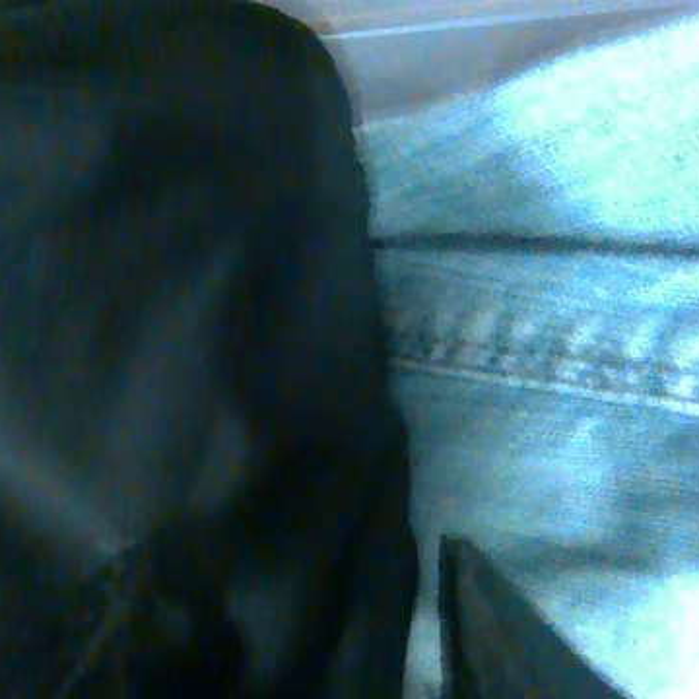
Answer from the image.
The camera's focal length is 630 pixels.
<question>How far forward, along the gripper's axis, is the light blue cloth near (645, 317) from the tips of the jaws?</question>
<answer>~13 mm</answer>
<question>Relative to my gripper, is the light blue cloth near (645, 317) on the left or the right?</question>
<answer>right</answer>
